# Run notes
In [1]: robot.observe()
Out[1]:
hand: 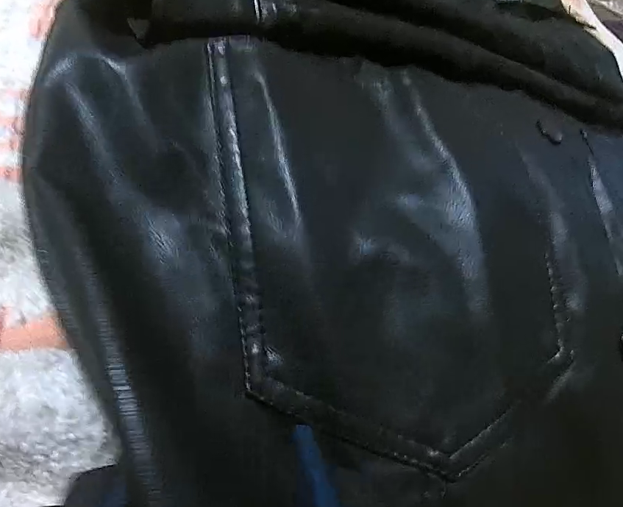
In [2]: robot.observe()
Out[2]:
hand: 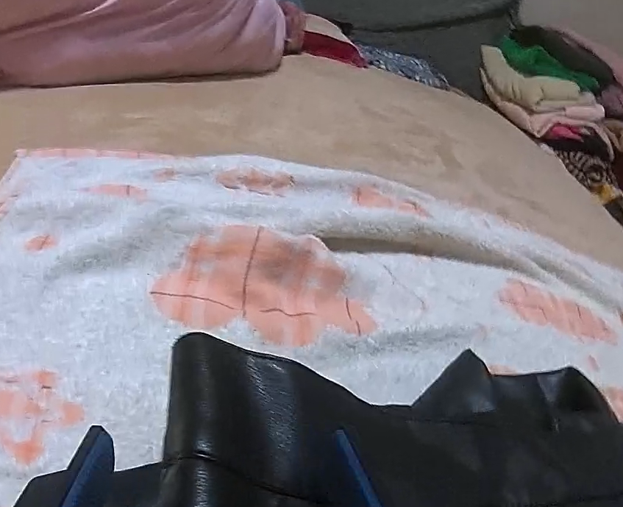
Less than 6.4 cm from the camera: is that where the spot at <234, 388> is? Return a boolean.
false
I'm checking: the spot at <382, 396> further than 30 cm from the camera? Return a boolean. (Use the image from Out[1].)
false
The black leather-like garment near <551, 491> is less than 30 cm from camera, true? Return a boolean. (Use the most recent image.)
true
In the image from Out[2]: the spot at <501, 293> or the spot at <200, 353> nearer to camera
That would be the spot at <200, 353>.
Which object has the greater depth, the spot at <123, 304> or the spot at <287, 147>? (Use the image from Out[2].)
I'd go with the spot at <287, 147>.
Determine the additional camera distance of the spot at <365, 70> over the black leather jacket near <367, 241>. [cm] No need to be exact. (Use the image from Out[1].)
About 5 cm further away.
